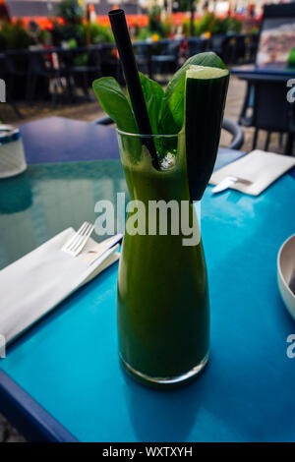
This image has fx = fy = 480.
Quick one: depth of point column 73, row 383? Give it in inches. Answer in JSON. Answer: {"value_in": 17.7}
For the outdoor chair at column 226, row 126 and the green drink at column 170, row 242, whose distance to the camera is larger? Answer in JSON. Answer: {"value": "outdoor chair"}
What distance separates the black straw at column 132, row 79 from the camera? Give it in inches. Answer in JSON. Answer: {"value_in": 14.2}
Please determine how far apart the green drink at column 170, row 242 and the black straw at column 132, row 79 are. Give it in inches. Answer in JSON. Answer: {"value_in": 5.2}
